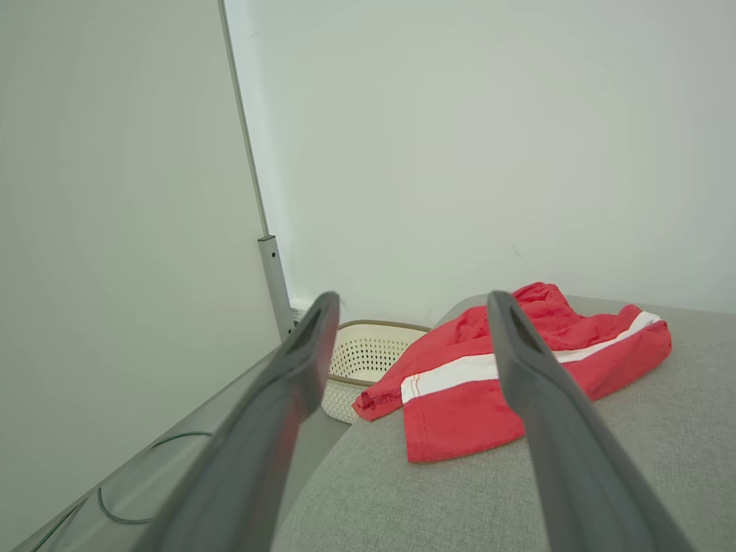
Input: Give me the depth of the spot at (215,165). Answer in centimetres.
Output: 81 centimetres
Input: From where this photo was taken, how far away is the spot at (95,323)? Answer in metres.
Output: 0.65 metres
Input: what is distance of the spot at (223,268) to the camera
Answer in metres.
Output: 0.85 metres
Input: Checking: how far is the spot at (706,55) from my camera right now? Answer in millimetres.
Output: 459 millimetres
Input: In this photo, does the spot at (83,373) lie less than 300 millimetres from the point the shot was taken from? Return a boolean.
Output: False
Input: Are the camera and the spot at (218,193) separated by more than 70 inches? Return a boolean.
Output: False
